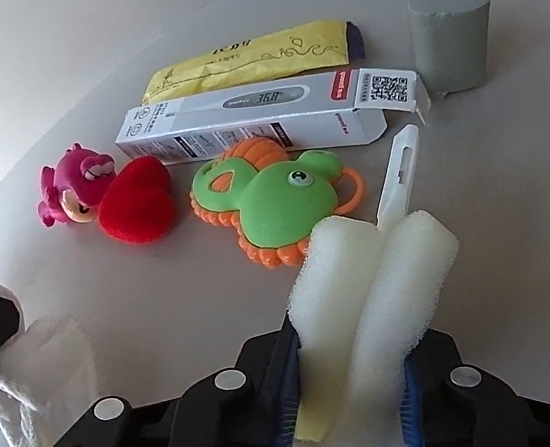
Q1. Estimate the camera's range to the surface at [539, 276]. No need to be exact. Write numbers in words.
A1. twelve centimetres

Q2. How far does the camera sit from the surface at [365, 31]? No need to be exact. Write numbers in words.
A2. twenty-two centimetres

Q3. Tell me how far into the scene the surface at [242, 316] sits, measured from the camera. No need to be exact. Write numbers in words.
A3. sixteen centimetres

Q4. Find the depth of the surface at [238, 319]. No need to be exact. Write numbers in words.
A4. sixteen centimetres

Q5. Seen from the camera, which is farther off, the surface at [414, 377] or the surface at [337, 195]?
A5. the surface at [337, 195]

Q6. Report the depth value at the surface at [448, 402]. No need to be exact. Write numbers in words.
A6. seven centimetres

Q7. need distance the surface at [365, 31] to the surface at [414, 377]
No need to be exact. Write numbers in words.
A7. twenty centimetres

